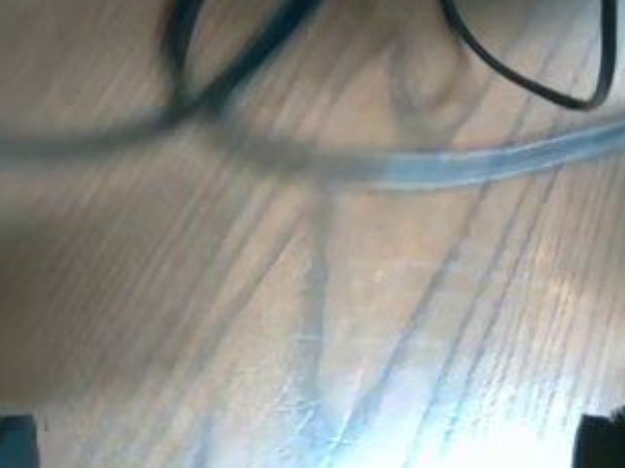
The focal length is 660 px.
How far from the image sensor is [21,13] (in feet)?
0.923

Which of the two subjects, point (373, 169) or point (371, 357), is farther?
point (373, 169)

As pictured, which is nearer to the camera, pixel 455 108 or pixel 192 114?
pixel 192 114

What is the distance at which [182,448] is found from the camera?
252 mm

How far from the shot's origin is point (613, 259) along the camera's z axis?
311mm

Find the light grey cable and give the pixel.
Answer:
(471, 161)

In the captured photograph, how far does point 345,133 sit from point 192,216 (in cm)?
7.9

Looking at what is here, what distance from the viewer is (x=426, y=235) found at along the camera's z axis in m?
0.295

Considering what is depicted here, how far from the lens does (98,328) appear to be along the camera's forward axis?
25.6cm

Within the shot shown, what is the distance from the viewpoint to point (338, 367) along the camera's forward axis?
27.2 centimetres

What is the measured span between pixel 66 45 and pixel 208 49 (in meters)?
0.061

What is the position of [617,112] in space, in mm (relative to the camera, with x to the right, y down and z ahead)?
(155, -62, 334)

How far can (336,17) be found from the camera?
0.314 meters

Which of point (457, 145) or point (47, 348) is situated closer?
point (47, 348)

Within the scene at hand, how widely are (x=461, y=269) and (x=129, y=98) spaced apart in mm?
163

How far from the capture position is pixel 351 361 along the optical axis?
273mm

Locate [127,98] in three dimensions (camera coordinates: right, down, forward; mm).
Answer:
(-80, -58, 282)
